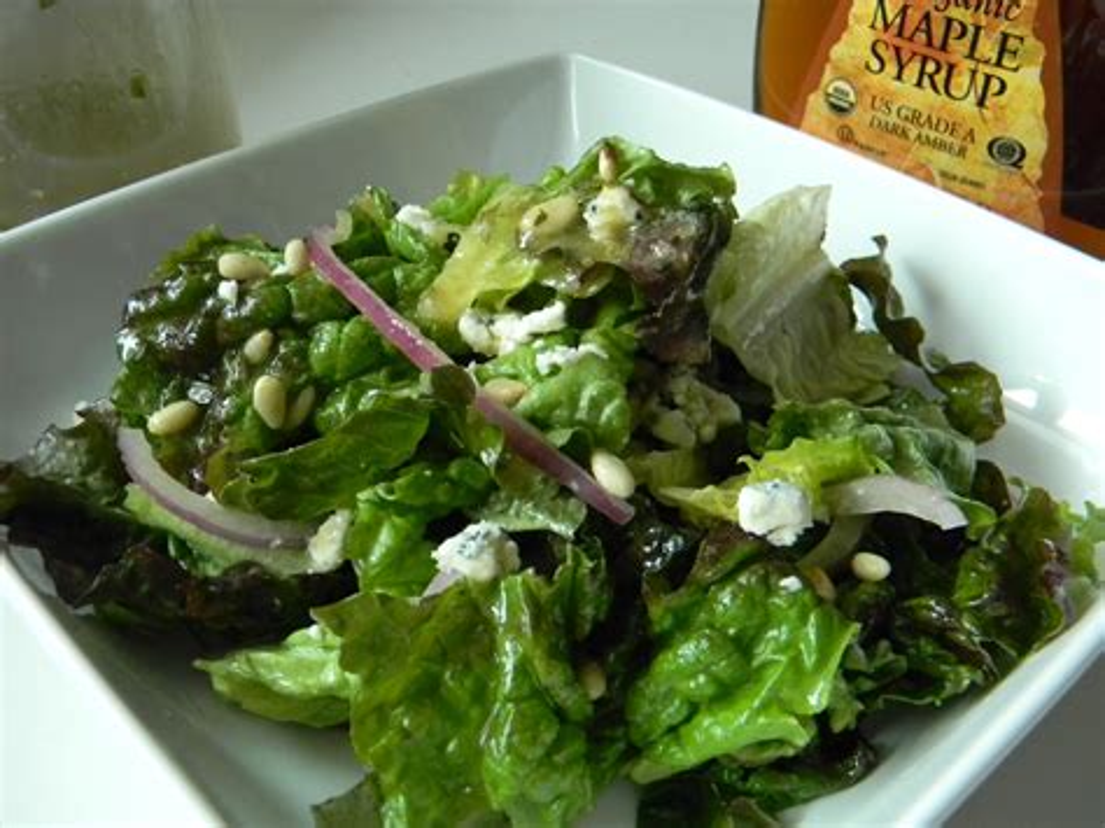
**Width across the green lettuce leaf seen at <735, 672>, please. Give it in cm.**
Roughly 3.9cm.

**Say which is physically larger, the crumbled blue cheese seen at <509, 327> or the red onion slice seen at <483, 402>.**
The red onion slice.

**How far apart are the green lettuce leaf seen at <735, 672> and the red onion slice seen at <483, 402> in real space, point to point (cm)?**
Roughly 6.4cm.

